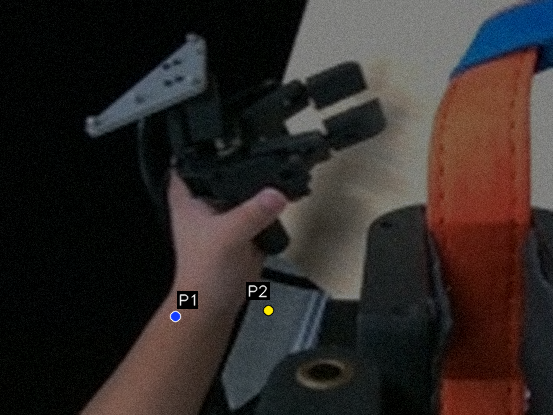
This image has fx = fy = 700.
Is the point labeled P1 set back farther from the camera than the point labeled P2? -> no
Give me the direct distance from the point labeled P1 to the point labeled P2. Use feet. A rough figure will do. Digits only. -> 4
